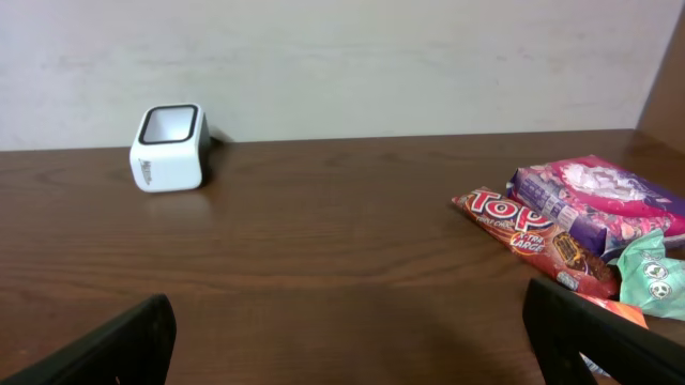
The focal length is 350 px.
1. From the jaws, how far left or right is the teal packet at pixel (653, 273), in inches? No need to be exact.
10 right
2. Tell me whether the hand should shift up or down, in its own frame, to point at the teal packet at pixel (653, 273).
down
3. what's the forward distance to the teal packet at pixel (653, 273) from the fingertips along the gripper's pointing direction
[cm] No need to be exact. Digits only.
15
